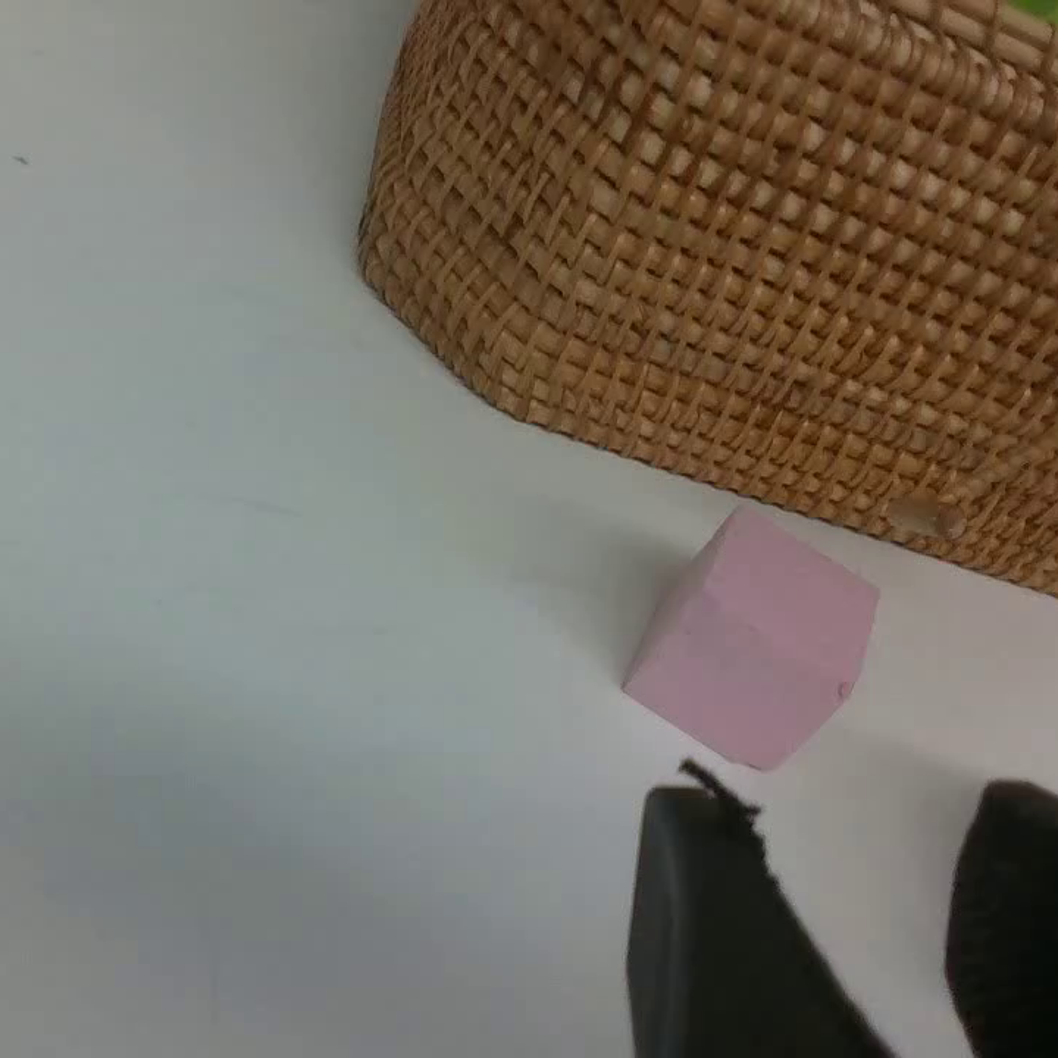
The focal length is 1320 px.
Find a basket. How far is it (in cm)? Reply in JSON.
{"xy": [819, 244], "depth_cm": 28.7}
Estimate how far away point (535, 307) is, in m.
0.306
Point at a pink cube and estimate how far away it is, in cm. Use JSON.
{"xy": [754, 648], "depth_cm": 25.7}
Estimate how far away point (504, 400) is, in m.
0.323
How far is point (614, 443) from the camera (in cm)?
33.1
